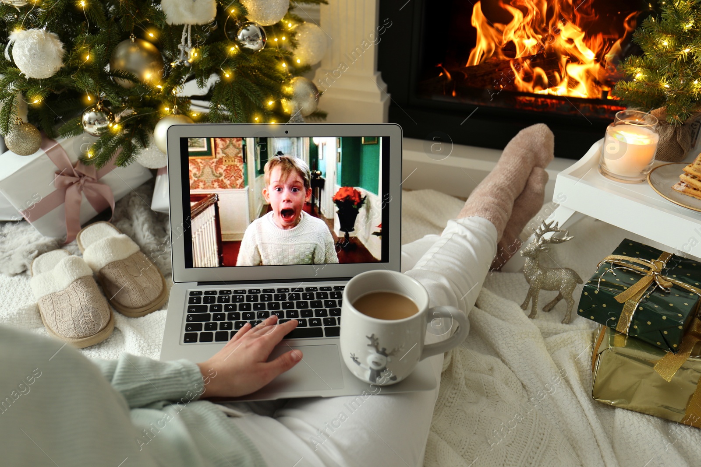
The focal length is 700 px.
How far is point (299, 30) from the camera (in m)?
1.49
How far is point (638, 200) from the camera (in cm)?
106.4
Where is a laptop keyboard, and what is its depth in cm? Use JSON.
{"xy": [258, 308], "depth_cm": 93.2}
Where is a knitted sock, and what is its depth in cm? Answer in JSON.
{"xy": [510, 176], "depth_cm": 128.4}
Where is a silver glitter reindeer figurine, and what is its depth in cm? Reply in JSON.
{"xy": [548, 274], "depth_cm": 113.3}
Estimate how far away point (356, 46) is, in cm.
163.8
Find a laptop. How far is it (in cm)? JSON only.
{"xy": [285, 281], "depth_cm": 97.6}
